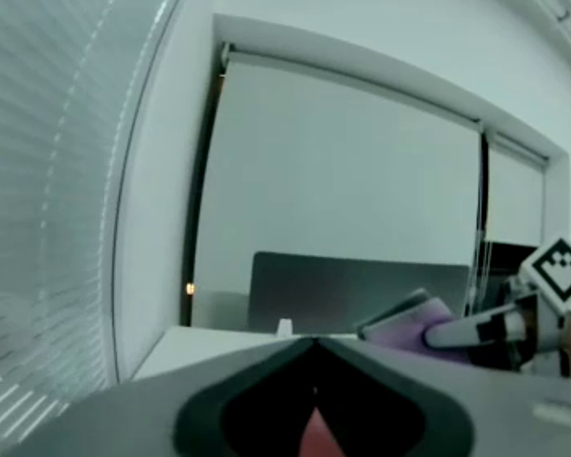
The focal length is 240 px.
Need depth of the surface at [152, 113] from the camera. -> roughly 475 mm
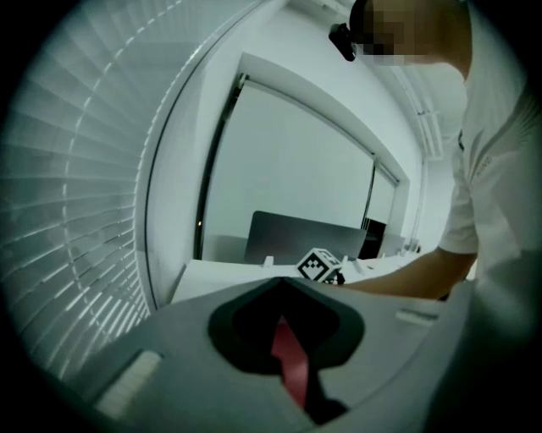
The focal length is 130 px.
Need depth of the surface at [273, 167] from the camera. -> roughly 690 mm
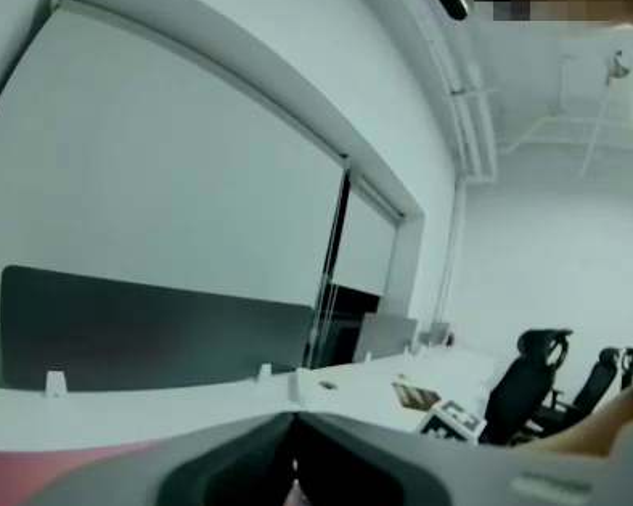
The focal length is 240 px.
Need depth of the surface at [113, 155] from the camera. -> roughly 494 mm
